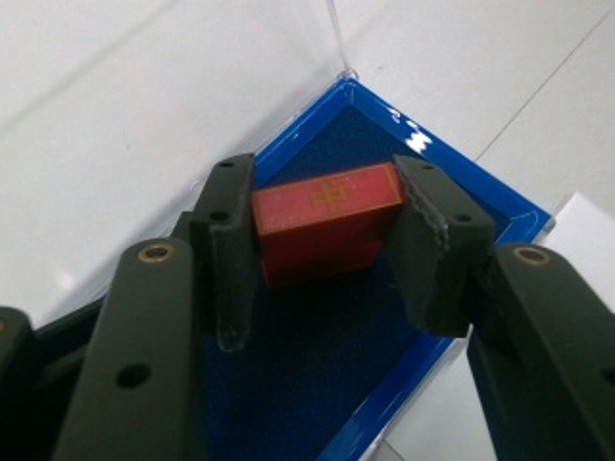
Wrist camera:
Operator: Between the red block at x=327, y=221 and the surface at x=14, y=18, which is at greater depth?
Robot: The surface at x=14, y=18.
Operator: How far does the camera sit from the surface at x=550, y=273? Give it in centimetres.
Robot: 7.0 cm.
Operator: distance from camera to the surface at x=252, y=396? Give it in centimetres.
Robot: 11.2 cm.
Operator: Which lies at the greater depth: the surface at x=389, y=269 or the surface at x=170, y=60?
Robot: The surface at x=170, y=60.
